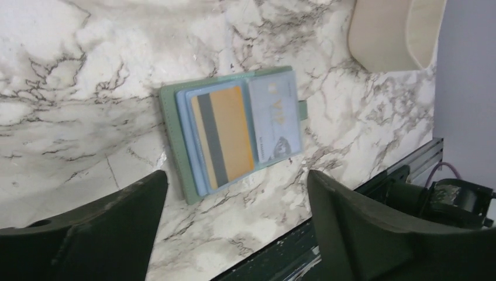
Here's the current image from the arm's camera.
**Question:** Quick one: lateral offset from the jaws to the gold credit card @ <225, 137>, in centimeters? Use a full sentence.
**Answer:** In the left-right direction, the gold credit card @ <225, 137> is displaced from the claw by 1.5 cm left.

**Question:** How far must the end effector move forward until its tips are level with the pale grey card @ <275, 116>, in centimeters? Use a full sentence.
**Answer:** The forward offset of the pale grey card @ <275, 116> from the gripper's fingertips along the approach axis is 11.1 cm.

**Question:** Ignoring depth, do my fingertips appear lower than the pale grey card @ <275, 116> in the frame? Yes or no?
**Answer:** Yes.

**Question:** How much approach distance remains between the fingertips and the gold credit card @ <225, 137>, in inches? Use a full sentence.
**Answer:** The forward offset of the gold credit card @ <225, 137> from the gripper's fingertips along the approach axis is 2.9 in.

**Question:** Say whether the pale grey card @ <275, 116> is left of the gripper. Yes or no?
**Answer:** no

